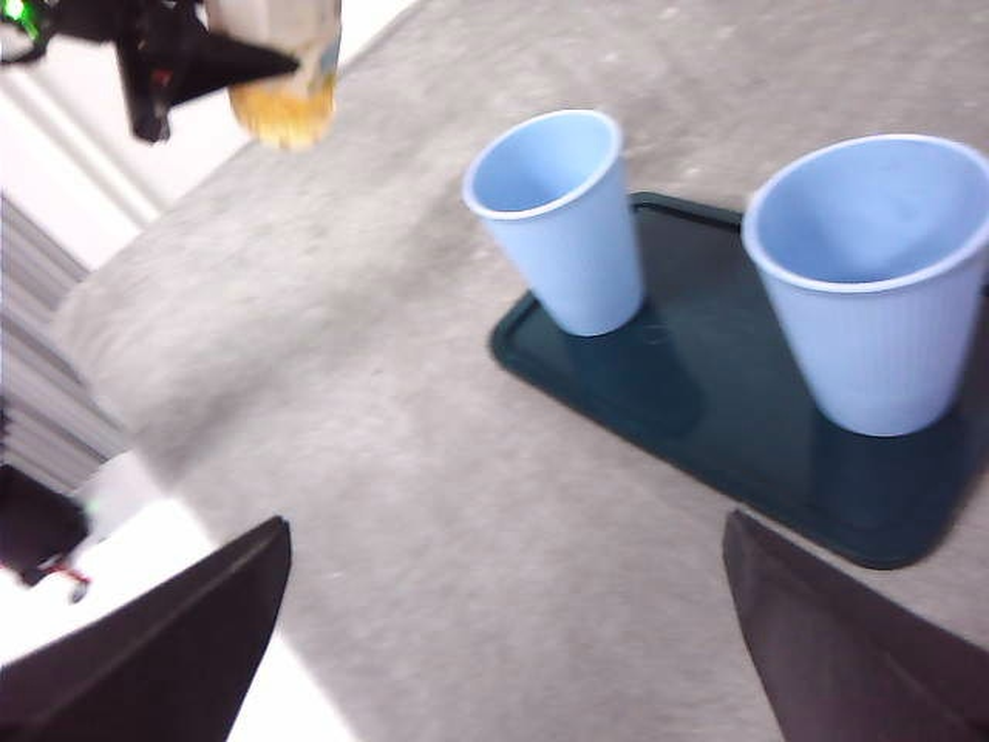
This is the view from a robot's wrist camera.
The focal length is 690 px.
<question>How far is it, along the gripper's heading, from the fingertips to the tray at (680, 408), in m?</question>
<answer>0.222 metres in the pointing direction.</answer>
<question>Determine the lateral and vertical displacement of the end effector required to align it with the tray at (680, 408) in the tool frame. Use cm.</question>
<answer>You'd move 8.9 centimetres to the right and 7.7 centimetres down.</answer>
